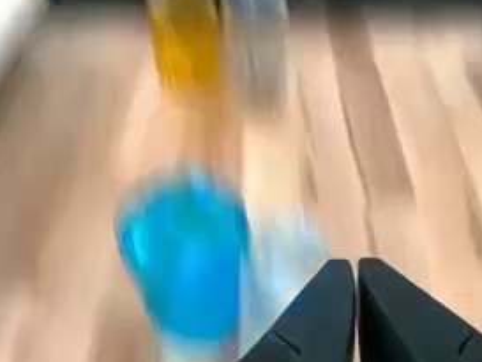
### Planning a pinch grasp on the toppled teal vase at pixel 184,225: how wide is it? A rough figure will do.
6 cm

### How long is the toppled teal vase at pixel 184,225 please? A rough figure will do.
9 cm

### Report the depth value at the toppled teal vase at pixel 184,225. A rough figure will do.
30 cm

